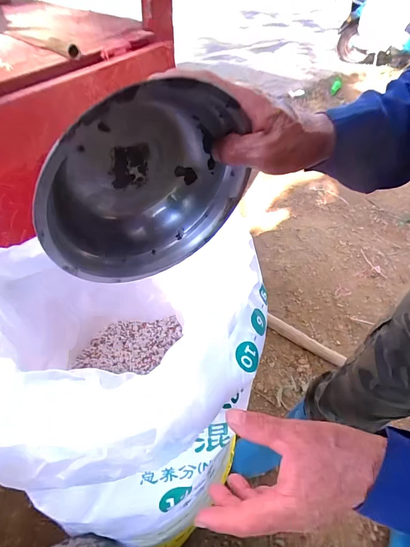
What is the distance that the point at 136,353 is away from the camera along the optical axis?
729 millimetres

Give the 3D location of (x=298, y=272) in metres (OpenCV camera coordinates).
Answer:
(0.401, -0.005, 1.372)

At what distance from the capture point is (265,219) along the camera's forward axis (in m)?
1.528

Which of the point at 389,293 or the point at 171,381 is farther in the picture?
the point at 389,293

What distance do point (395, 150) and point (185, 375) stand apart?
0.992 ft

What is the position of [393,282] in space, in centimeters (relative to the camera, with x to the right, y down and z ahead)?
(81.7, 4.0, 138.8)

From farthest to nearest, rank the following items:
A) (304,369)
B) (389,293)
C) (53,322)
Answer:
1. (389,293)
2. (304,369)
3. (53,322)

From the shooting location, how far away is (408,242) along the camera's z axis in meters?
1.595

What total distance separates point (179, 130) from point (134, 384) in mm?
252

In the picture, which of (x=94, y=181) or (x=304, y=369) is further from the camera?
(x=304, y=369)

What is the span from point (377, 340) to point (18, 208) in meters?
0.682

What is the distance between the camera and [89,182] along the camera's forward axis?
28.0cm

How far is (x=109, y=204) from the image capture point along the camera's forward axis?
306mm

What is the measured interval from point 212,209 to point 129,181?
3.40 inches

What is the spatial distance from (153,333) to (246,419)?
498 mm

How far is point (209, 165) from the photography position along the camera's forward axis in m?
0.313

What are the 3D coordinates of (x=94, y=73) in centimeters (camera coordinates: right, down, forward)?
(-23.6, -42.7, 68.6)

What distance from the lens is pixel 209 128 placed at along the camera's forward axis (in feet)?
0.919

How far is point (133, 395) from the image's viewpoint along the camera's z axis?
322mm

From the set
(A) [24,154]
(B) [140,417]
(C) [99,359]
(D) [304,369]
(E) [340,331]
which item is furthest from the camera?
(E) [340,331]

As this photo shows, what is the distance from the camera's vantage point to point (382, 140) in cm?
29.6

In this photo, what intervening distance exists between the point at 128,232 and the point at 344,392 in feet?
1.490

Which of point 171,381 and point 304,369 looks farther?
point 304,369
